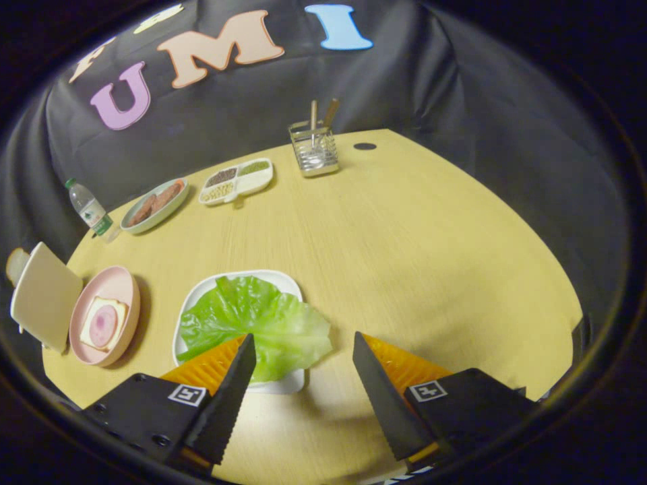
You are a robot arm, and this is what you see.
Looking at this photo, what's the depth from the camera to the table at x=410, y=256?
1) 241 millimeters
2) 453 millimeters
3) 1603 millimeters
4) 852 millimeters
1
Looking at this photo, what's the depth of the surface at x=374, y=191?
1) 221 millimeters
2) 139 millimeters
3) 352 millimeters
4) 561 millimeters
3
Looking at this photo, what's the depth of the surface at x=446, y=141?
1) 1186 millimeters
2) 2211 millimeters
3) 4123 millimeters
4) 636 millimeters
4
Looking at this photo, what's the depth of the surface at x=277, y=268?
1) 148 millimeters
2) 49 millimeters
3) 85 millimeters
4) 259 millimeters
4
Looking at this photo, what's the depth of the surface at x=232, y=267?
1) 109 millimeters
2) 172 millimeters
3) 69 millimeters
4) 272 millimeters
4
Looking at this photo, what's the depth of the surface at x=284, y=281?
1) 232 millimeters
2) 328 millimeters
1
